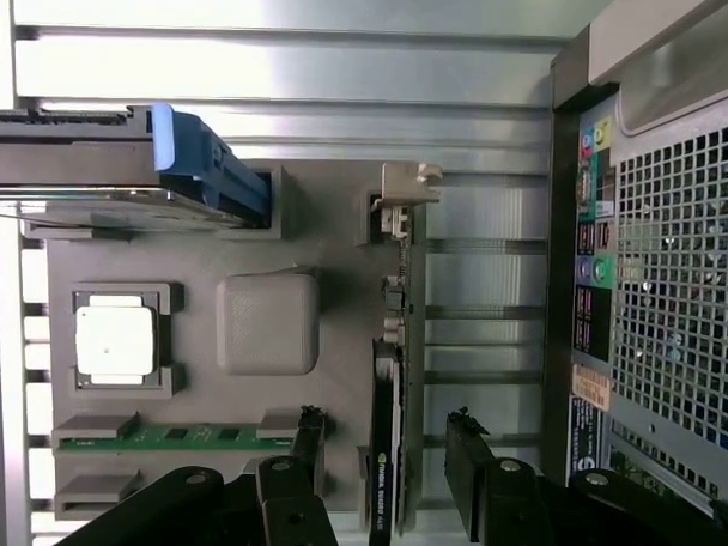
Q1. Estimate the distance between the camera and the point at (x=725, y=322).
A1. about 15.9 cm

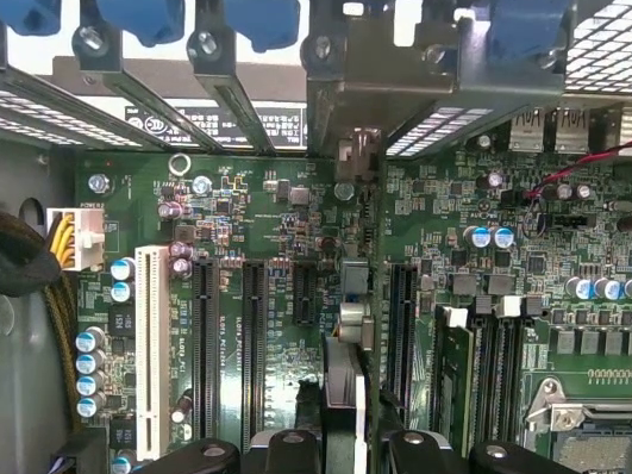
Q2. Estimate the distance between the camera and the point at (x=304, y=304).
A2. about 19.4 cm

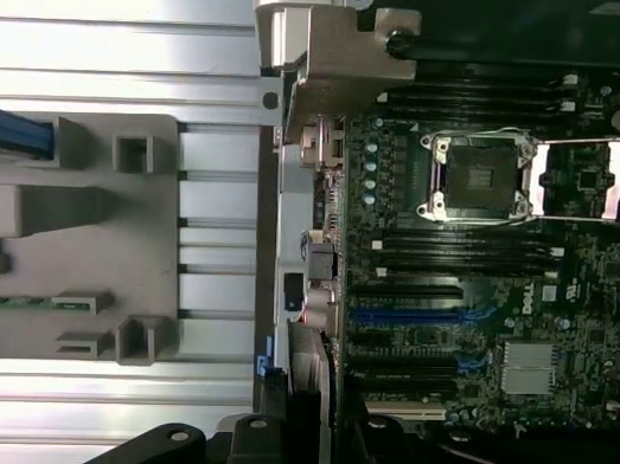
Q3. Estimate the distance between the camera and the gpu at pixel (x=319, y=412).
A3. about 12.5 cm

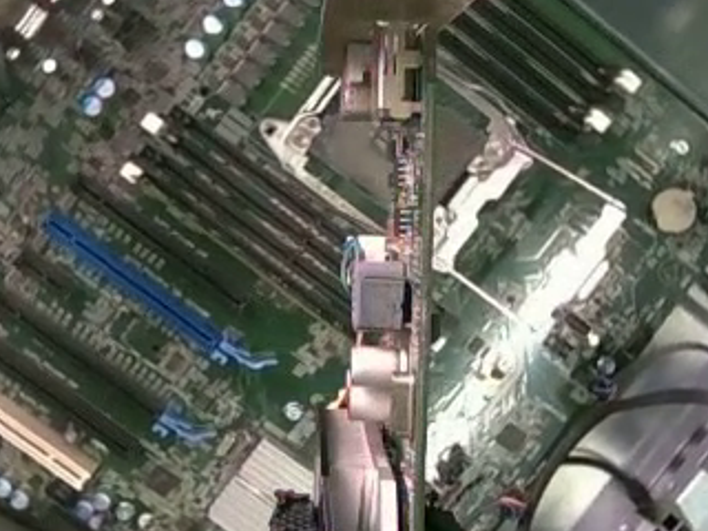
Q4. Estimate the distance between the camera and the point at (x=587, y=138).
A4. about 37.7 cm

